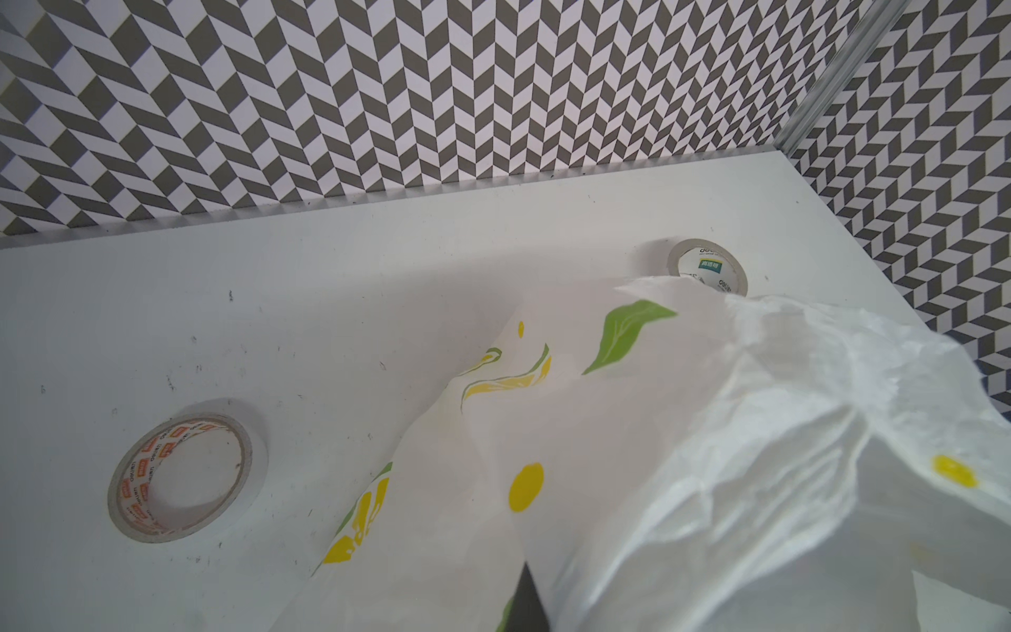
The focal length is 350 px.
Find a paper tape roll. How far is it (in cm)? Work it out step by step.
Location: (700, 259)
Edge pixels: (671, 251), (745, 275)
Span in pixels = √((745 - 671)² + (275 - 251)²) = 78 px
Physical span ≈ 9.8 cm
Depth = focal length × physical span / span in pixels = 350 × 9.8 / 78 = 44.0 cm
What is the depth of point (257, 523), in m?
0.289
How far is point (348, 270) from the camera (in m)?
0.406
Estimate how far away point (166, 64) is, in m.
0.315
